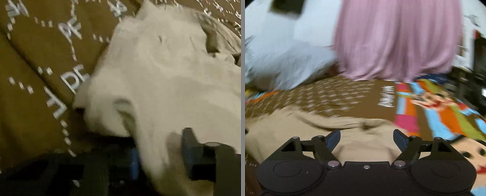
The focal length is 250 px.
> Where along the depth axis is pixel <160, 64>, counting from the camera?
0.187 meters
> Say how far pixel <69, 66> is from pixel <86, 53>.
0.032 meters
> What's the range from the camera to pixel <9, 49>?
0.209 meters
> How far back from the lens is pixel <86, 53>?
0.255 meters
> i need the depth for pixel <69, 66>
0.231 meters
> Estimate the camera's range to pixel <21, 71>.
0.202 meters
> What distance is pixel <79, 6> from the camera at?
0.297 meters
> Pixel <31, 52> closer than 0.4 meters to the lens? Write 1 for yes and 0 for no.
1
